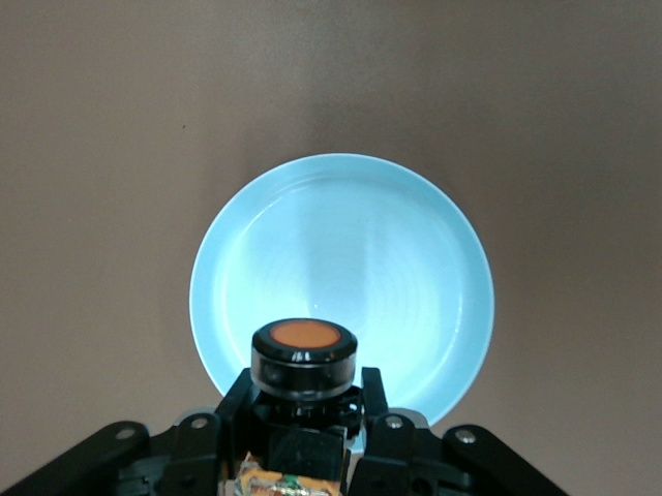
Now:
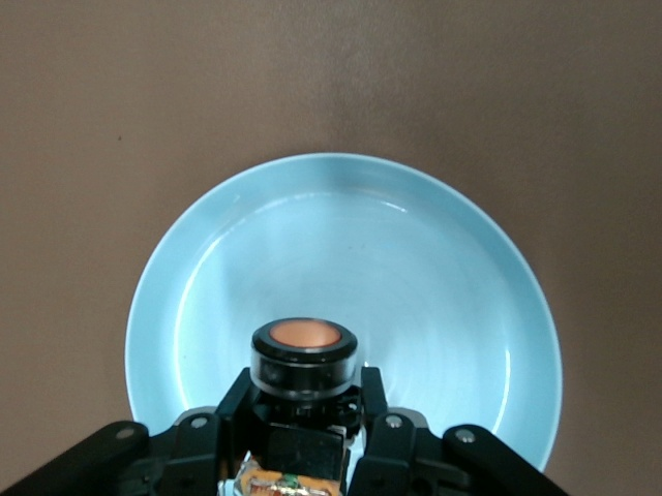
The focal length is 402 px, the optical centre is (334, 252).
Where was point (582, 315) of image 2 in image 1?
[511, 278]
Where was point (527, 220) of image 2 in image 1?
[477, 211]
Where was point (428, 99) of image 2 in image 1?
[412, 121]
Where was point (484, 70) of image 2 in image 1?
[452, 103]
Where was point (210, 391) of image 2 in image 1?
[241, 334]
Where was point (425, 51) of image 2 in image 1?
[411, 86]
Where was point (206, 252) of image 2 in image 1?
[242, 227]
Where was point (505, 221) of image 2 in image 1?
[462, 211]
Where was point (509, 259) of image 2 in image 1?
[464, 237]
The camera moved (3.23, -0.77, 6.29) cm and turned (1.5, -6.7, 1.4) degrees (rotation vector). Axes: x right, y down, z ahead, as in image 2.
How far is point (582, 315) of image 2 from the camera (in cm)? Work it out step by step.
Same point in image 1: (511, 278)
Lens distortion: small
With the camera's turn undone = (511, 278) rotated by (-1.5, 6.7, -1.4) degrees = (572, 285)
Shift in y = 285 - 315 = -30 px
Pixels from centre = 285 - 252 = 33 px
Depth = (focal length * move down - pixels from centre * move ahead) / shift = (402 * (-0.77) - 33 * 6.29) / (-30) = (-309.54 - 207.57) / (-30) = -517.11 / (-30) = 17.2 cm
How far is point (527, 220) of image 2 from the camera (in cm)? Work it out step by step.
Same point in image 1: (477, 211)
Lens distortion: small
With the camera's turn undone = (477, 211) rotated by (-1.5, 6.7, -1.4) degrees = (531, 216)
Shift in x = 531 - 527 = 4 px, too small to triangulate
Depth by eye: about 17.2 cm
